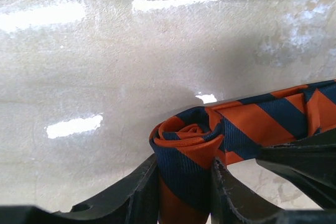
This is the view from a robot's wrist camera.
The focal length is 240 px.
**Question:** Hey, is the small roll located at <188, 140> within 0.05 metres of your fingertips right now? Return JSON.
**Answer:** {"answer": true}

